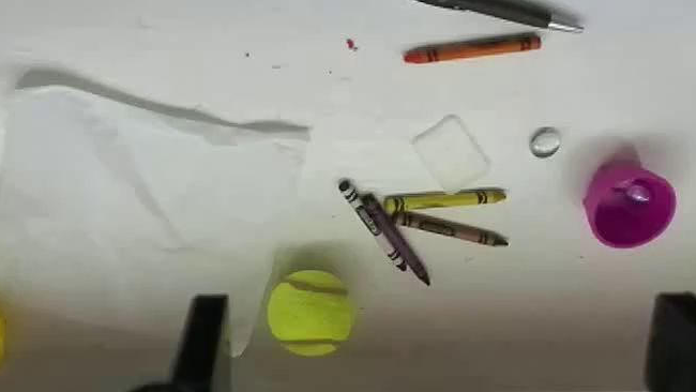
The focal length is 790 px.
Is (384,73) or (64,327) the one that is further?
(64,327)

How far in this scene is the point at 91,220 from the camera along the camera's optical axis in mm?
560

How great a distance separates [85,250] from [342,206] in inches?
7.63

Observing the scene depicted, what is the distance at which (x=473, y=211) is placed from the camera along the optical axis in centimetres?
58.1

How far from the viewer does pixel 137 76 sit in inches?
20.07

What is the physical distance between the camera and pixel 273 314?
55.4 cm

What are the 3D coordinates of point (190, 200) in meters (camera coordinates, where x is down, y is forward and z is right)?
(0.004, 0.560, -0.114)

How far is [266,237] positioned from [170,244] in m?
0.071

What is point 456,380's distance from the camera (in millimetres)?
666

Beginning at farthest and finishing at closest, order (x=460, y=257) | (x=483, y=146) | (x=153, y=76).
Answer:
(x=460, y=257) → (x=483, y=146) → (x=153, y=76)

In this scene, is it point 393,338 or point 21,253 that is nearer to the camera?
point 21,253

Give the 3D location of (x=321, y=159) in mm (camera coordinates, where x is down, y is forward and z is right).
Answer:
(-26, 552, -19)

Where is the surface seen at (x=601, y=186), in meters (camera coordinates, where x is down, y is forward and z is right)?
(-0.006, 0.554, 0.173)

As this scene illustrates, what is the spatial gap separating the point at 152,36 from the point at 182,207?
127 millimetres

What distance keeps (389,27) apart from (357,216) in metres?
0.143

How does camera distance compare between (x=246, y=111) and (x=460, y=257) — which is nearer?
(x=246, y=111)

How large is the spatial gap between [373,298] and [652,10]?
0.281 m

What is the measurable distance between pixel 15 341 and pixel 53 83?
227 millimetres

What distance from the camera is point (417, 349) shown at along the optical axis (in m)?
0.647

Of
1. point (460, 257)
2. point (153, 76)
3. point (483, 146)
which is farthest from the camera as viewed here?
point (460, 257)

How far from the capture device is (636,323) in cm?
64.5

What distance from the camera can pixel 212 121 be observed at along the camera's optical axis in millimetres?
531

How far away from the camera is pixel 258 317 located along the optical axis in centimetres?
61.8
